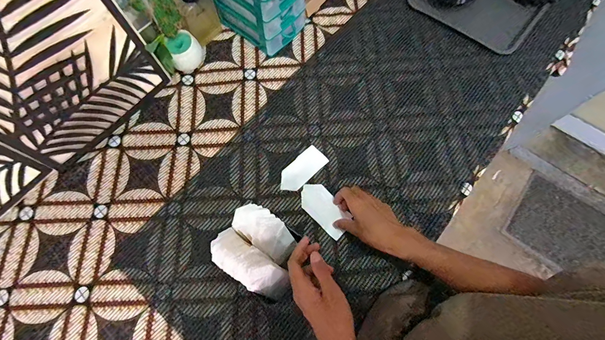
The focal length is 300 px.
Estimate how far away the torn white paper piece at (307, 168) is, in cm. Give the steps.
Edge pixels: (280, 189), (320, 151)
Actual size ≈ 11.4 cm
Size in the image = sqrt((320 - 280)^2 + (189 - 151)^2) = 55 px
Distance = focal length * actual size / size in the image = 300 * 11.4 / 55 = 62.2 cm
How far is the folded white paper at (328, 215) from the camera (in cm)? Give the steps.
Edge pixels: (302, 189), (344, 232)
Actual size ≈ 11.7 cm
Size in the image = sqrt((344 - 302)^2 + (232 - 189)^2) = 60 px
Distance = focal length * actual size / size in the image = 300 * 11.7 / 60 = 58.5 cm
